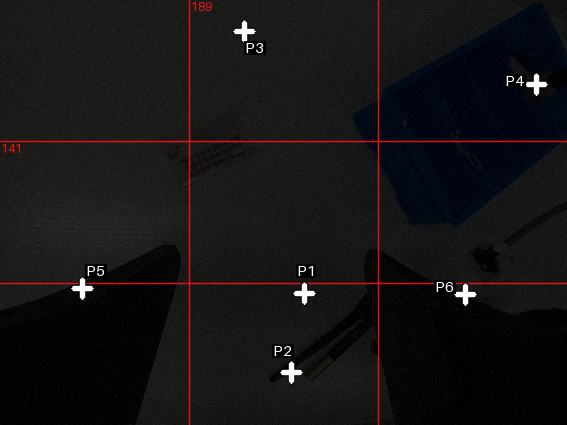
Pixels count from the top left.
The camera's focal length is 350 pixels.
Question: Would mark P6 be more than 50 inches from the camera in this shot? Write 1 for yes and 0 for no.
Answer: 0

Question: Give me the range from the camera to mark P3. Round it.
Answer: approx. 18 inches

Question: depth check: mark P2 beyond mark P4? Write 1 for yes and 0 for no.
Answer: 0

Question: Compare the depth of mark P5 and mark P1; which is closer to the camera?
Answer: mark P5

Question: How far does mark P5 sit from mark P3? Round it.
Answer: approx. 18 inches

